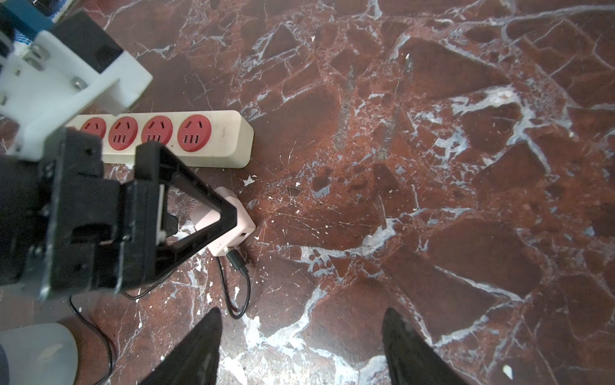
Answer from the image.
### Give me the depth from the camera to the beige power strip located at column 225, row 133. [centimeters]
20.6 centimeters

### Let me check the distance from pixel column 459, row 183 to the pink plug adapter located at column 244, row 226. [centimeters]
18.6 centimeters

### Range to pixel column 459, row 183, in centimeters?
18.0 centimeters

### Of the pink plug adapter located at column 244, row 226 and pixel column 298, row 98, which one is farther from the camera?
pixel column 298, row 98

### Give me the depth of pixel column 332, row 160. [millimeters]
208 millimeters

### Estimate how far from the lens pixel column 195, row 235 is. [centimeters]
13.5 centimeters

